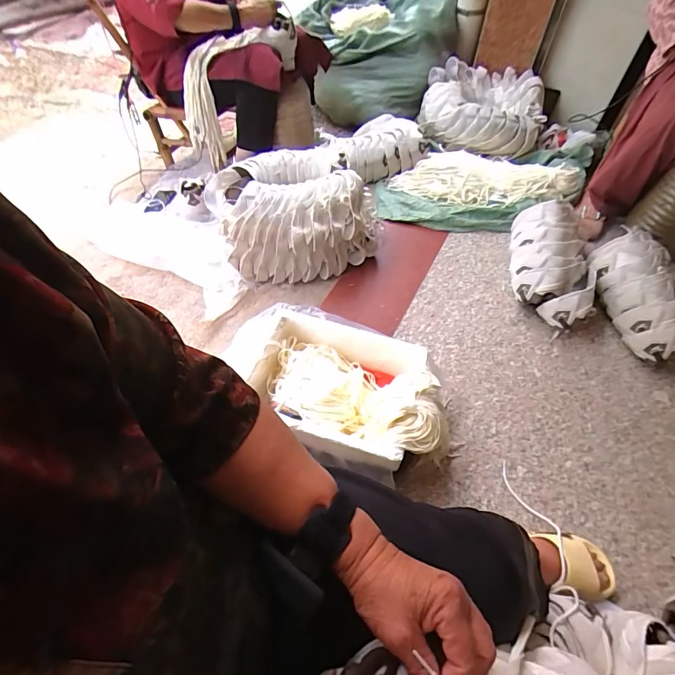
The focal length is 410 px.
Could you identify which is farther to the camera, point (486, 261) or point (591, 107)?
point (591, 107)

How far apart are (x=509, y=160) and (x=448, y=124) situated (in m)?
0.253

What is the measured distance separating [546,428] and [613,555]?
257 millimetres

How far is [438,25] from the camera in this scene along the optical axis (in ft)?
5.325

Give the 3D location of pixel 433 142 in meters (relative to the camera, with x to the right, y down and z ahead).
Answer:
(0.361, -0.731, 1.535)

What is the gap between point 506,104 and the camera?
4.913 feet

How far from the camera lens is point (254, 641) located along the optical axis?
0.301 m

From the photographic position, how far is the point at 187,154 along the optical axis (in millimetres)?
1759

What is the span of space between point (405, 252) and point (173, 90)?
109.0cm

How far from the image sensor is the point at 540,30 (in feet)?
4.525

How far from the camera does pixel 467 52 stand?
1.722 metres

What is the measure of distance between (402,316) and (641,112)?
857mm

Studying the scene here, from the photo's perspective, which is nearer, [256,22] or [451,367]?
[451,367]

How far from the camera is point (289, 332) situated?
0.923 metres

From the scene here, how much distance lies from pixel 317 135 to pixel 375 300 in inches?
41.11

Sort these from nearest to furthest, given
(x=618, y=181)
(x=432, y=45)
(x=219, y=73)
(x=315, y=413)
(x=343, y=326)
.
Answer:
(x=315, y=413) < (x=343, y=326) < (x=618, y=181) < (x=219, y=73) < (x=432, y=45)

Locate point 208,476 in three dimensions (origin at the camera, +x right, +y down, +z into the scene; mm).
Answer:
(-100, 108, 319)

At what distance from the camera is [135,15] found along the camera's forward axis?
1.359m

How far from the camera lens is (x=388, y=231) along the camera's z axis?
4.392 ft

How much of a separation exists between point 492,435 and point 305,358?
0.448 meters

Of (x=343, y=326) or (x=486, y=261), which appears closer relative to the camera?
(x=343, y=326)

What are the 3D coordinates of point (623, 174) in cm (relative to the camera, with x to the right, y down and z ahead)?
(79.2, -45.1, 113.2)

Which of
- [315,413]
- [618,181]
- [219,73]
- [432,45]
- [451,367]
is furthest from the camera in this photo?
[432,45]
